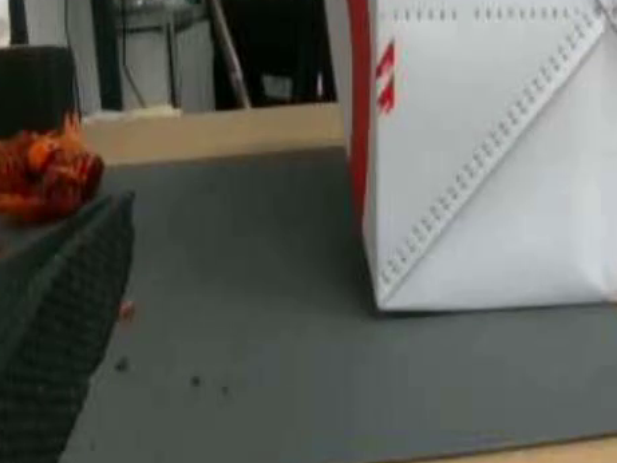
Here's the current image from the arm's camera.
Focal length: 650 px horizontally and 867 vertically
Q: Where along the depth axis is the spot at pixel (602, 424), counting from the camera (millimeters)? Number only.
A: 207
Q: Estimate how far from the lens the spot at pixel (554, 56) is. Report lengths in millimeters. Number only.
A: 259
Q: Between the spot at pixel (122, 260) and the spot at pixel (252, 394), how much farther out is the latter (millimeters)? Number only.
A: 129
